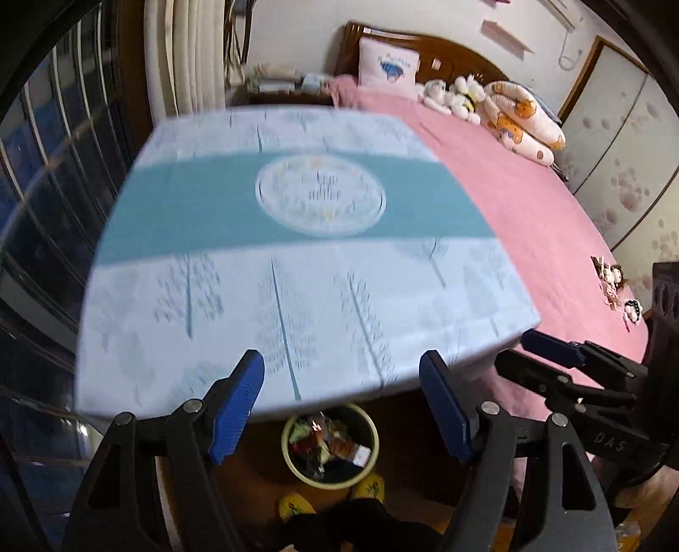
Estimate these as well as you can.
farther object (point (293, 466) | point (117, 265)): point (293, 466)
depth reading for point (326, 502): 63.8 centimetres
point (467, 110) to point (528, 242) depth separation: 55.3 centimetres
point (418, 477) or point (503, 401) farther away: point (418, 477)
